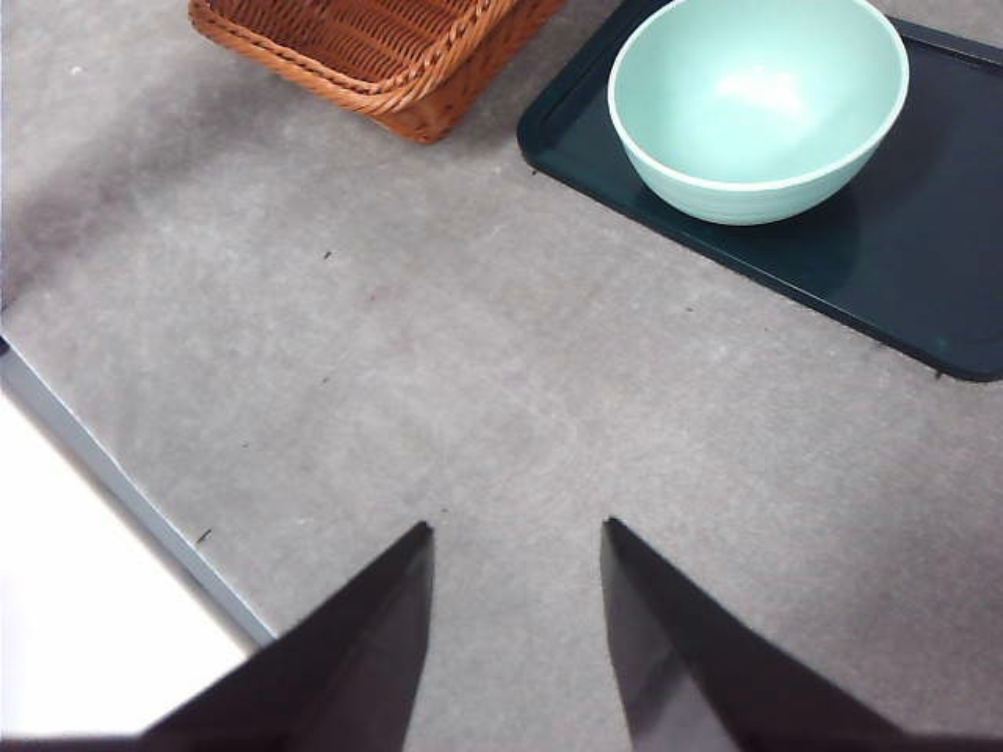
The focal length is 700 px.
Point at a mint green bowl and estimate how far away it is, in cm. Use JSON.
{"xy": [759, 104], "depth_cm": 35.5}
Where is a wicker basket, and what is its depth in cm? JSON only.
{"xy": [375, 46], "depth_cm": 44.3}
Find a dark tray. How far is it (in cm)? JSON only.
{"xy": [923, 265], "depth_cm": 30.6}
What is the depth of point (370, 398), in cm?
34.4
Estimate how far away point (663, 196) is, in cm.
32.3
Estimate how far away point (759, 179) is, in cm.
34.4
